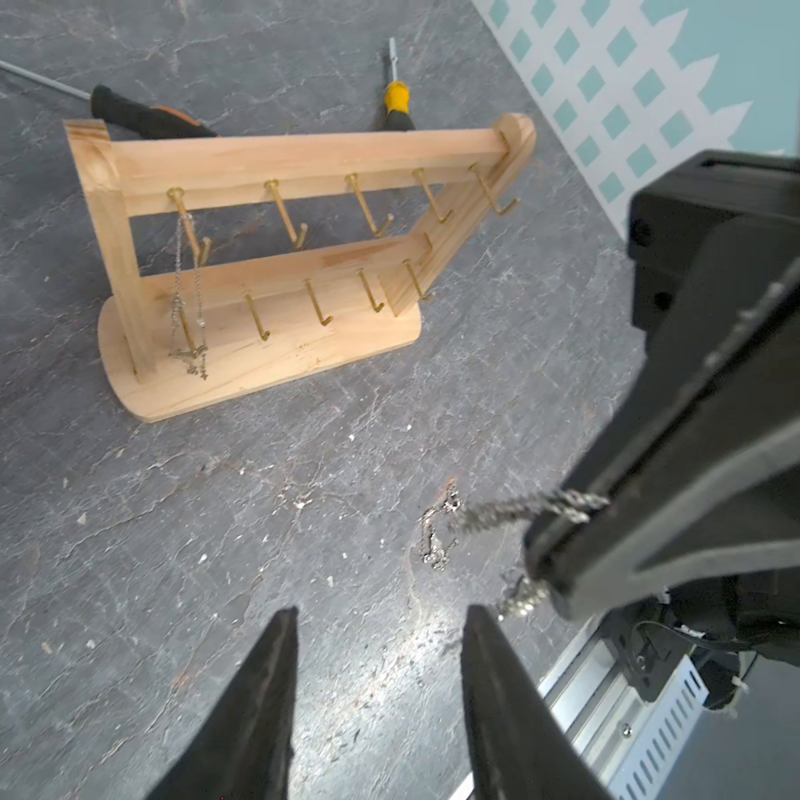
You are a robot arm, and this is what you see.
Would the screwdriver at (157,123) get closer to the centre if the camera's view shifted left?
A. yes
B. no
Answer: A
Because of the screwdriver at (157,123), which side of the frame is the safe lane, left or right?
A. right
B. left
Answer: A
